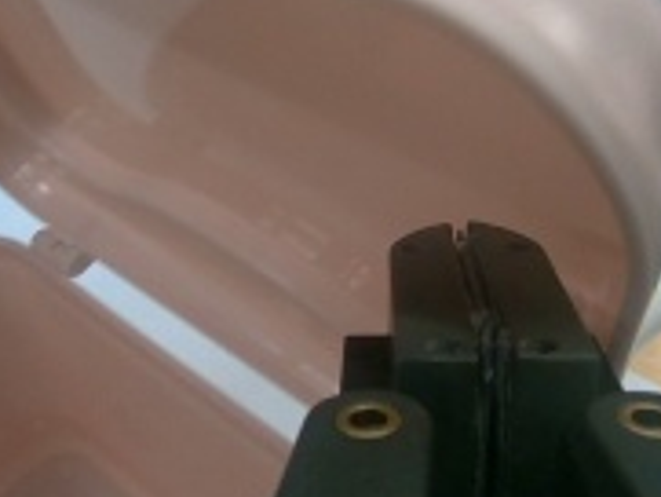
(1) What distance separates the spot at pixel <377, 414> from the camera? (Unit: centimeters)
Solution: Roughly 7.1cm
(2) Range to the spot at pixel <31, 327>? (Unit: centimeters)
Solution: Roughly 29.4cm
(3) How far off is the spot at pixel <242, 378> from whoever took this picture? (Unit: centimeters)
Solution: Roughly 38.5cm
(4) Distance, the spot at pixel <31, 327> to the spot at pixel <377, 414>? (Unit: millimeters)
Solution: Roughly 249mm
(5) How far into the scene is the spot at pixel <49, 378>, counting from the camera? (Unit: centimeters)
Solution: Roughly 31.7cm
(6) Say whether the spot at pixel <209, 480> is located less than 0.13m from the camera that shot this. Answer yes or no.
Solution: No
